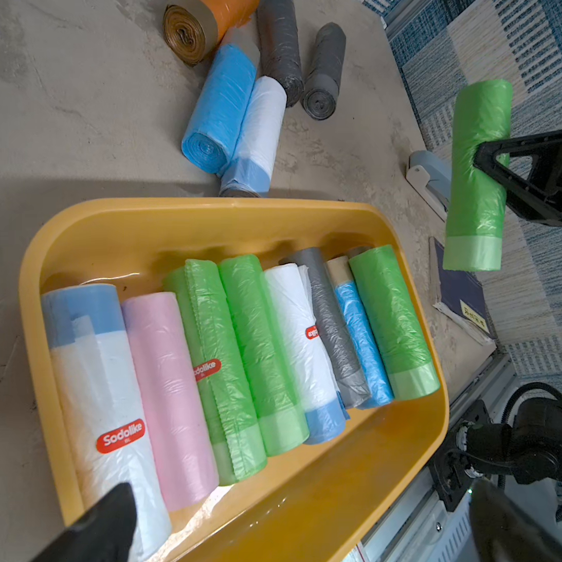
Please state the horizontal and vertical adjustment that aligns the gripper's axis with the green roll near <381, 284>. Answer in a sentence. The sideways and vertical offset from the gripper's axis to the green roll near <381, 284> is 7.6 cm to the right and 5.5 cm down.
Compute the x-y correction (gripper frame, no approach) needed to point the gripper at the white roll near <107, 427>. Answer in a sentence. To center the white roll near <107, 427> on the tool axis, the gripper moves 10.8 cm to the left and 5.6 cm down.
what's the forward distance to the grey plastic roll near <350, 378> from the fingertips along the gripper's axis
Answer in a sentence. The axial distance from the jaws to the grey plastic roll near <350, 378> is 19.4 cm.
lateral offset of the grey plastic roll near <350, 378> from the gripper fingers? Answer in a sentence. I need to move sideways to line up with the grey plastic roll near <350, 378>, and the move is 4.2 cm to the right.
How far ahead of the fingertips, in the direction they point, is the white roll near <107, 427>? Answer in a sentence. The forward distance from the fingertips along the gripper's pointing direction to the white roll near <107, 427> is 7.7 cm.
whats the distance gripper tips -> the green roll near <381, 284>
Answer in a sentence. The green roll near <381, 284> sits 26.9 cm from the gripper's fingertips.
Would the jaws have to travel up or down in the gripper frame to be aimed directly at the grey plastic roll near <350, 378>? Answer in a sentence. In the tool frame, pointing straight at the grey plastic roll near <350, 378> requires the gripper to move down.
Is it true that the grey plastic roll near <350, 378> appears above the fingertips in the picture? Yes.
